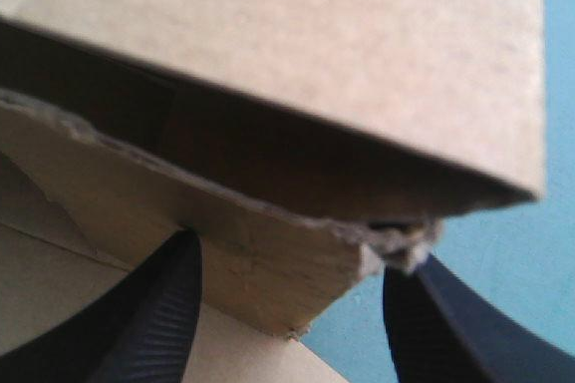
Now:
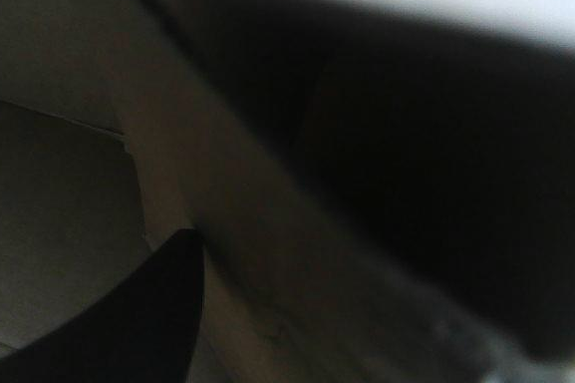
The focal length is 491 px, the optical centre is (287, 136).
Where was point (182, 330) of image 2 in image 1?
on the gripper
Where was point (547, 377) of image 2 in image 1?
on the gripper
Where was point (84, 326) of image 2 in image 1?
on the gripper
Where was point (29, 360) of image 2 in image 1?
on the gripper
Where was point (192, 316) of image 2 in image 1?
on the gripper
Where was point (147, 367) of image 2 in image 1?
on the gripper
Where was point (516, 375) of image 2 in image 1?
on the gripper
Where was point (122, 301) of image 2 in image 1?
on the gripper
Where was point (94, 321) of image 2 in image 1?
on the gripper
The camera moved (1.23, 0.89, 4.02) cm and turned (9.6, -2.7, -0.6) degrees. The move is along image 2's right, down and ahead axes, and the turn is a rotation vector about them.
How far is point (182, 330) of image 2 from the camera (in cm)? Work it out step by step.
Same point in image 1: it moves with the camera, so can't triangulate
Estimated depth ~ 10.2 cm
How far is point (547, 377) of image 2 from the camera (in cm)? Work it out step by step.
Same point in image 1: it moves with the camera, so can't triangulate
Estimated depth ~ 6.7 cm
